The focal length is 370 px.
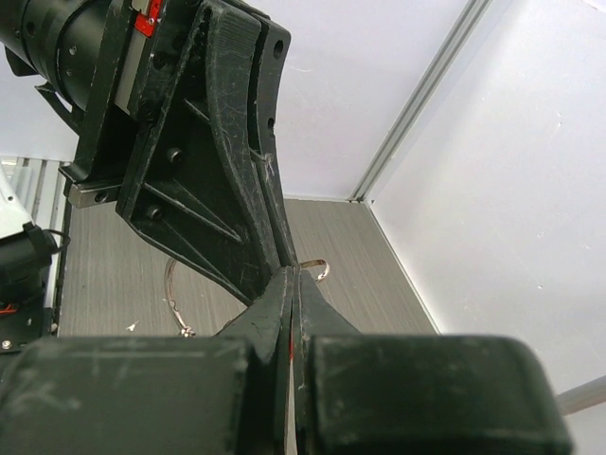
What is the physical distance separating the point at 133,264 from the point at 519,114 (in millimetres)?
749

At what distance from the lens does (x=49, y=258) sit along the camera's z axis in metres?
0.491

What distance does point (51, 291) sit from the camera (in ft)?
1.868

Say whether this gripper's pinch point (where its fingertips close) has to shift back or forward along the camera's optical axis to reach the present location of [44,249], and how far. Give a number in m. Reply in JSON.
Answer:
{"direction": "forward", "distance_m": 0.329}

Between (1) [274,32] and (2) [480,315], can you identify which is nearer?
(1) [274,32]

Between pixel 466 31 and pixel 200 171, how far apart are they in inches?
32.52

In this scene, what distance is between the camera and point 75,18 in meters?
0.151

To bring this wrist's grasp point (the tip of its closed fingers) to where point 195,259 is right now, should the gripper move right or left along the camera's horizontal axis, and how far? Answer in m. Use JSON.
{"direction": "left", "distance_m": 0.044}

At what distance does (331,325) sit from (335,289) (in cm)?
71.0

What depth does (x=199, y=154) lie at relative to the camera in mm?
155

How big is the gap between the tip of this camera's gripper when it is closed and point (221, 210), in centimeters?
4.2

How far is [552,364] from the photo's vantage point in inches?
24.21

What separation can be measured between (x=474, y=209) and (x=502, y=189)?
0.068 m

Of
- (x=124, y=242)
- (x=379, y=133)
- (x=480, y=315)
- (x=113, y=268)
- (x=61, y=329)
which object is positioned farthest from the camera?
(x=379, y=133)

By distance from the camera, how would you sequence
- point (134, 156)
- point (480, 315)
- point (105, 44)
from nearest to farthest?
point (105, 44) < point (134, 156) < point (480, 315)

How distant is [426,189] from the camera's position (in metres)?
0.869

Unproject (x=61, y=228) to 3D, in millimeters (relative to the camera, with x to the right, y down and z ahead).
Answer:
(-419, -5, 651)

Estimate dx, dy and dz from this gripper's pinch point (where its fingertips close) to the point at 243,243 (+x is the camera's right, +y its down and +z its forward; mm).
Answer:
(-21, -13, 9)

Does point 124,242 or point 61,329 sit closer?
point 61,329

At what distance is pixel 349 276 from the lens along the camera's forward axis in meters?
0.828

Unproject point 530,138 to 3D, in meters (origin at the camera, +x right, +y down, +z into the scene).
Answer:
(0.414, -0.165, 0.655)

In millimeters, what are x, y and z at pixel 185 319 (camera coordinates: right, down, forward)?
(-189, 147, 621)

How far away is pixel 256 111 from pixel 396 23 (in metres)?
0.719

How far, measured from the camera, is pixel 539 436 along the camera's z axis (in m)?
0.029

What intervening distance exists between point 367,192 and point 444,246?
0.305 metres

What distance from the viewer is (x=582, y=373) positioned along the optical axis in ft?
1.887
